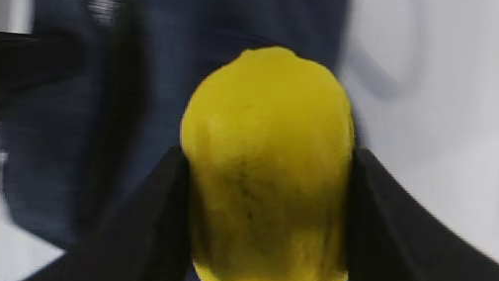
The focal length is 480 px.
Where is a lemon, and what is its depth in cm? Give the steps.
Position in the image: (267, 130)
Edge pixels: (192, 187), (346, 187)
Size in pixels = 346 − 192 = 154 px
Actual size ≈ 3.4 cm
Distance = focal length × actual size / size in pixels = 480 × 3.4 / 154 = 10.6 cm
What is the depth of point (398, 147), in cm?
35.4
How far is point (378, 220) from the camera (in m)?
0.09
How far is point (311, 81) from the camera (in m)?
0.12
